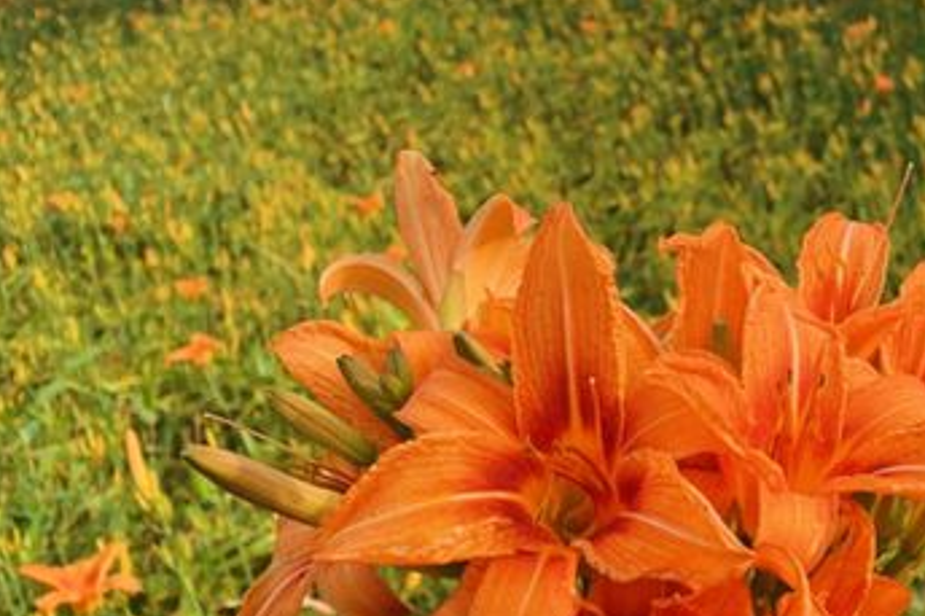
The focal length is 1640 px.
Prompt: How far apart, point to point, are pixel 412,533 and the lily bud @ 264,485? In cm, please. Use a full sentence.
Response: The vector from pixel 412,533 to the lily bud @ 264,485 has a length of 7.0 centimetres.

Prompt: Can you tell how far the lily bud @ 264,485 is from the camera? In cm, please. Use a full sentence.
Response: The distance between the lens and the lily bud @ 264,485 is 49.0 centimetres.

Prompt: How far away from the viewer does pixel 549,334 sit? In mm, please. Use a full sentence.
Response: Measured from the camera, pixel 549,334 is 476 millimetres away.

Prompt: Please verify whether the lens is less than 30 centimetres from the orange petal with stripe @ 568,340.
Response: no

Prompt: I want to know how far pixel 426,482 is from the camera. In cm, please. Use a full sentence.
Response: The camera sees pixel 426,482 at a depth of 45.6 centimetres.

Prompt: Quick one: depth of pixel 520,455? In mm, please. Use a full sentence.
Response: Looking through the camera, pixel 520,455 is about 479 millimetres away.

